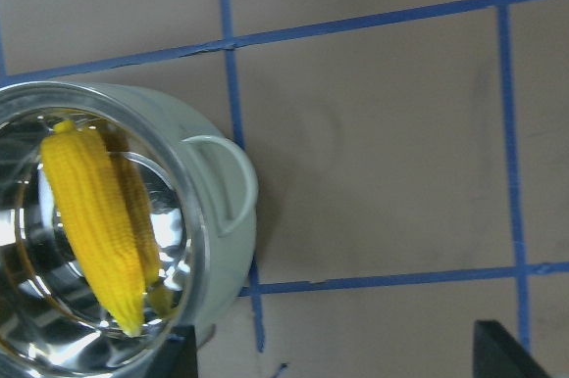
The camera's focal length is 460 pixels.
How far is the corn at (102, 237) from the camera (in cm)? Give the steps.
Physical size ~ 18.7 cm
Edges: (63, 122), (136, 335)
Size in pixels = sqrt((136 - 63)**2 + (335 - 122)**2) = 225 px
Depth = focal length * physical size / size in pixels = 460 * 18.7 / 225 = 38.2 cm
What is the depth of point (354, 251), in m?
0.425
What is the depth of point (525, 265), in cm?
40.2
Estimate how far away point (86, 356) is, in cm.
35.9
